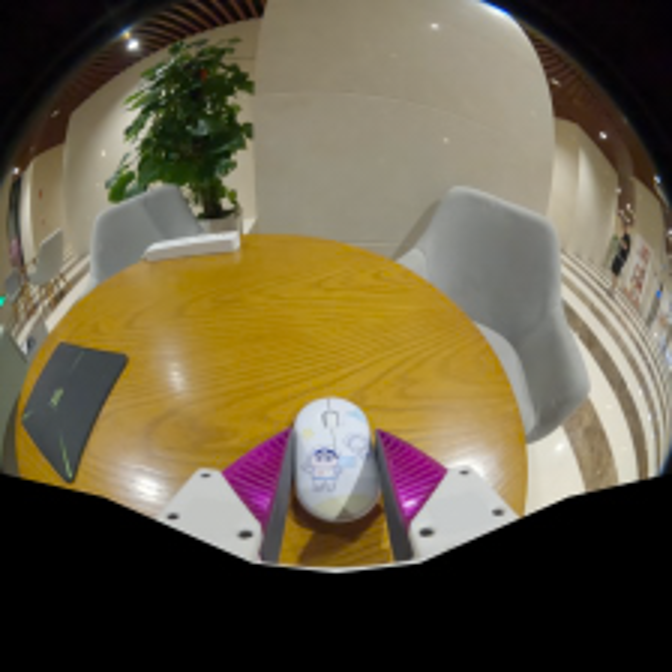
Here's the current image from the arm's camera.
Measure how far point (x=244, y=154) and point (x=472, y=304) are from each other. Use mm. The segment joining point (x=244, y=154) and point (x=472, y=304) has a length of 3156 millimetres.
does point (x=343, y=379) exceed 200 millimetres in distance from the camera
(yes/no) Yes.
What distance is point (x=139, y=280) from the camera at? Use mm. Measured from the camera, point (x=139, y=280) is 410 millimetres away.
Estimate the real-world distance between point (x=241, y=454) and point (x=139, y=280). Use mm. Point (x=139, y=280) lies at a distance from point (x=241, y=454) of about 443 millimetres.
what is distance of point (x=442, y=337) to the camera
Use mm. Point (x=442, y=337) appears at a camera distance of 305 millimetres.
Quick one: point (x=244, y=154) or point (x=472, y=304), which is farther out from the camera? Of point (x=472, y=304) and point (x=244, y=154), the one with the larger depth is point (x=244, y=154).
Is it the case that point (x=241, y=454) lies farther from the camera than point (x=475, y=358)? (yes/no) No.
